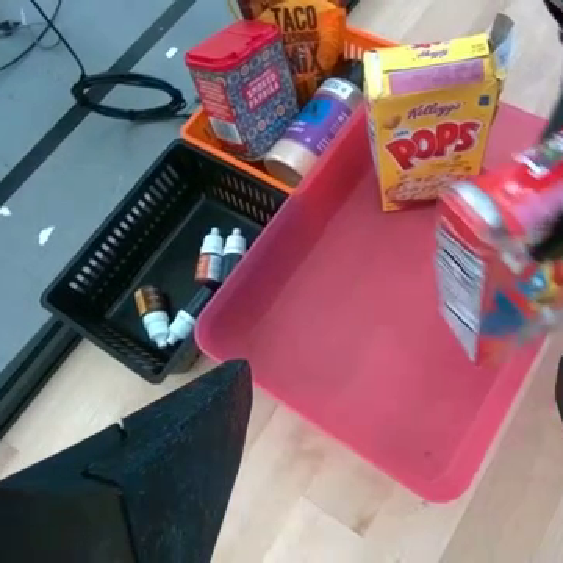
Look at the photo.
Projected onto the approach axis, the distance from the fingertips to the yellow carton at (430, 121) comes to 0.229 meters.
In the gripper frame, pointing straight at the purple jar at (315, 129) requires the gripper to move up.
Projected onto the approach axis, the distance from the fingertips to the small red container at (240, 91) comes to 0.285 meters.
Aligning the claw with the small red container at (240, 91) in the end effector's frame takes 0.091 meters to the left and 0.063 meters up.
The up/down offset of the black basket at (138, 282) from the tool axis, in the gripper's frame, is 0.076 meters down.
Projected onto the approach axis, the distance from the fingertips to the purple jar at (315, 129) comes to 0.299 meters.
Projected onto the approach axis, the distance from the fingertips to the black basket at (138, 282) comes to 0.275 meters.
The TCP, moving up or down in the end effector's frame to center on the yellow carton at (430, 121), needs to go 0.045 meters up.
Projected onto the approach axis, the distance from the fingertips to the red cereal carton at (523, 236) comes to 0.084 meters.
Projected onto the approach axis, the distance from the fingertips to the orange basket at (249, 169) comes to 0.272 meters.
